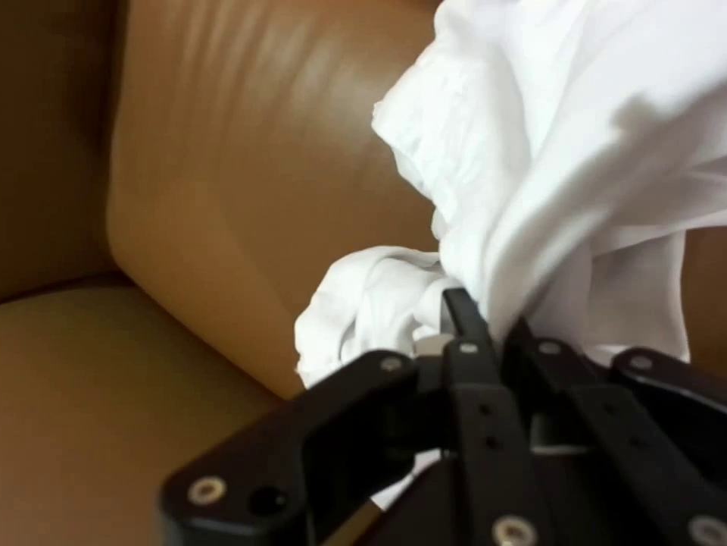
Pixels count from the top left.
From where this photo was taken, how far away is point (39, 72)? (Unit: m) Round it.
Close to 0.62 meters.
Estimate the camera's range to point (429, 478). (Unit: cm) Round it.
That's 9 centimeters.
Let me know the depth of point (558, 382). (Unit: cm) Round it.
The camera is 11 centimeters from point (558, 382).
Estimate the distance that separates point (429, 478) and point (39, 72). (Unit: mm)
Close to 693 millimeters.
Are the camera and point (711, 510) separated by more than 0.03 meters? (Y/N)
Y
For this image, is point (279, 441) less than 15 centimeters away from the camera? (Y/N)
Y
